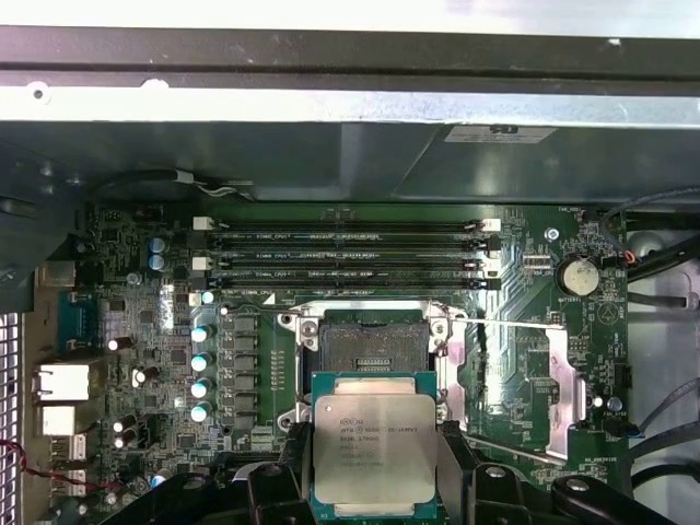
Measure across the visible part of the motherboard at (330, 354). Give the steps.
True span ≈ 28.7 cm
Endpoints: (81, 365), (626, 342)
Apparent span = sqrt((626 - 81)^2 + (365 - 342)^2) = 545 px
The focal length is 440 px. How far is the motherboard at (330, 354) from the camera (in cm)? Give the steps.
Distance = focal length * true span / apparent span = 440 * 28.7 / 545 = 23.2 cm
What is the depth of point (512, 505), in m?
0.095
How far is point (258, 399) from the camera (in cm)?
23.5
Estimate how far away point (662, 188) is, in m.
0.204
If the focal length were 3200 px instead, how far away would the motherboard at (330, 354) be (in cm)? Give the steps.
Distance = focal length * true span / apparent span = 3200 * 28.7 / 545 = 168.5 cm
